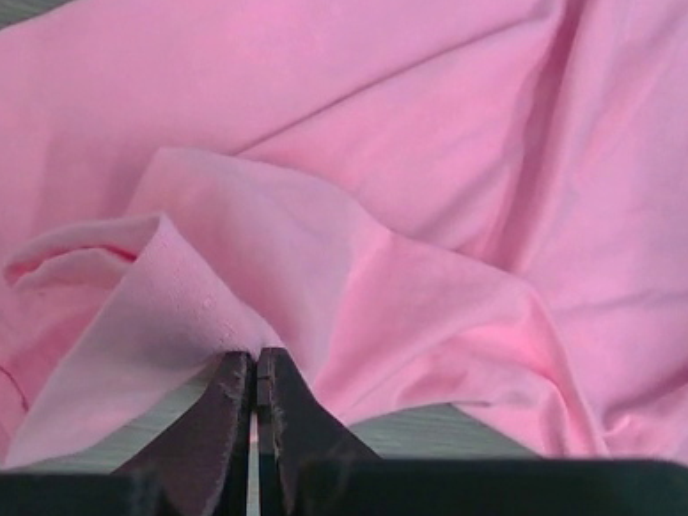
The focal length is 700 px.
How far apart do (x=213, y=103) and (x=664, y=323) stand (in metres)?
0.275

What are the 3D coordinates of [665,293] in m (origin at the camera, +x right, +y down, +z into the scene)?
(0.179, 0.020, 0.406)

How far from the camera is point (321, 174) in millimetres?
330

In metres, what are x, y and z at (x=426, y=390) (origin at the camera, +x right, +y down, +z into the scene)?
(0.038, 0.063, 0.334)

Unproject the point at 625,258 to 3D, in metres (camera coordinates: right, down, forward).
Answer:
(0.153, 0.000, 0.397)

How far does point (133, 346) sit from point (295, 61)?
19.2 centimetres

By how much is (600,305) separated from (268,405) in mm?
315

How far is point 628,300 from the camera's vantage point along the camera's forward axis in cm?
39.6

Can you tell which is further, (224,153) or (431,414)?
(431,414)

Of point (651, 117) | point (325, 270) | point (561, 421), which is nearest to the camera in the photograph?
point (325, 270)

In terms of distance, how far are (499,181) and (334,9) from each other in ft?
0.393

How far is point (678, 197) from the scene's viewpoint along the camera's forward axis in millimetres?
414

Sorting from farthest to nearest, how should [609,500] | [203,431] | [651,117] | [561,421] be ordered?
[651,117], [561,421], [203,431], [609,500]

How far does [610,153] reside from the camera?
398mm

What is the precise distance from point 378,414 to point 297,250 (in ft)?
0.292

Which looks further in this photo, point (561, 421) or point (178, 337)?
point (561, 421)

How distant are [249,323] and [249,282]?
10.3cm

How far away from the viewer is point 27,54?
0.932 feet

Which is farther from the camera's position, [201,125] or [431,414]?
[431,414]

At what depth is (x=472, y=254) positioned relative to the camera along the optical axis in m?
0.360

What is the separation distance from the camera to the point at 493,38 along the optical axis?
1.218 ft

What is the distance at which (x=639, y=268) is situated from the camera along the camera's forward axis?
400 mm

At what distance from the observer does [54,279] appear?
0.268 meters
